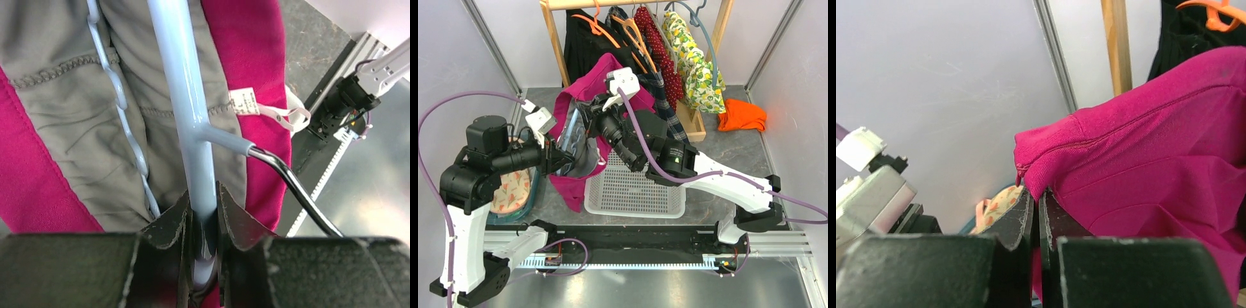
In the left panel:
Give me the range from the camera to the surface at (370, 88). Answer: 48.8 cm
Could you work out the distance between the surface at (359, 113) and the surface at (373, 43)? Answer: 31.0 cm
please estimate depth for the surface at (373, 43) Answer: 74.4 cm
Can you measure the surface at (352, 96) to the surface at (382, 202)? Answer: 28.4 cm
